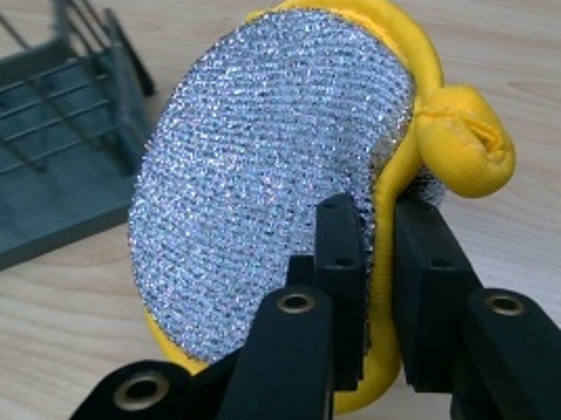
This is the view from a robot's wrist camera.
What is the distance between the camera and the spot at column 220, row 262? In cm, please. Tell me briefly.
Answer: In this image, the depth of the spot at column 220, row 262 is roughly 12.4 cm.
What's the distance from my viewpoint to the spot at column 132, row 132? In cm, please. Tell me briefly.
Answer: The spot at column 132, row 132 has a depth from the camera of 24.4 cm.
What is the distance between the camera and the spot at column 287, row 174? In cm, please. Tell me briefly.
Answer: The z-distance from the camera to the spot at column 287, row 174 is 11.2 cm.
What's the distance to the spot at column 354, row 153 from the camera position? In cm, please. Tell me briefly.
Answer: Along the camera's viewing axis, the spot at column 354, row 153 is 10.0 cm out.
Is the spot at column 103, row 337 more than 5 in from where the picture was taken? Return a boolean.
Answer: true
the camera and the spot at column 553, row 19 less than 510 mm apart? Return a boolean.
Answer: true
